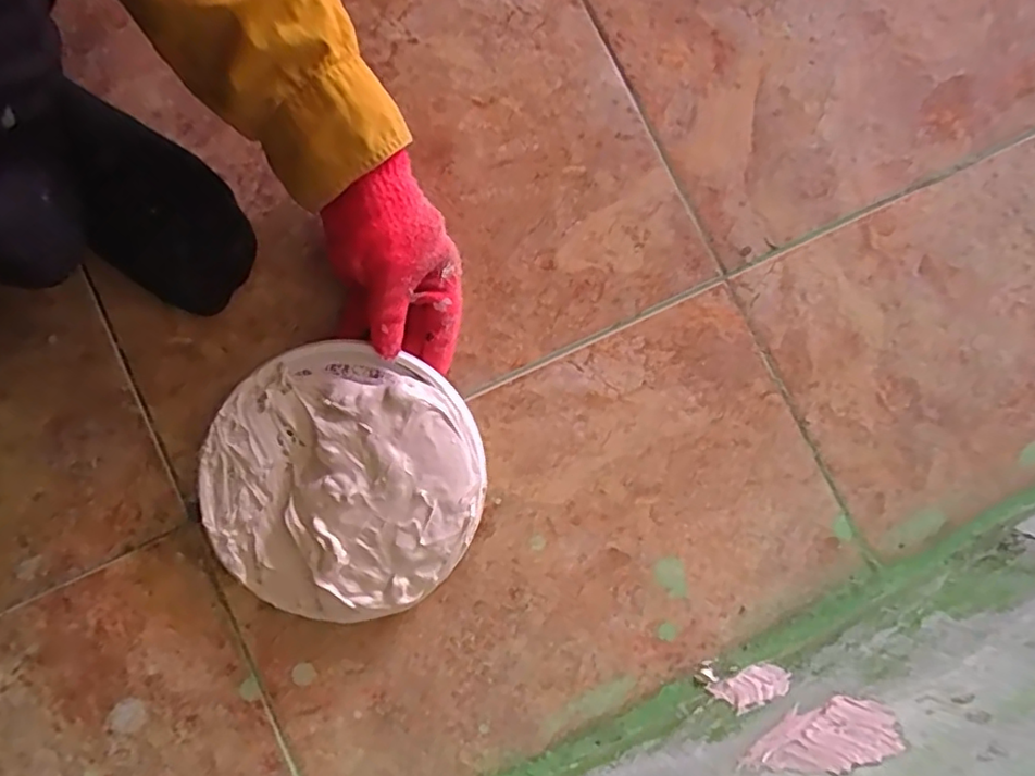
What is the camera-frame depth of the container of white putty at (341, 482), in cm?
41.7
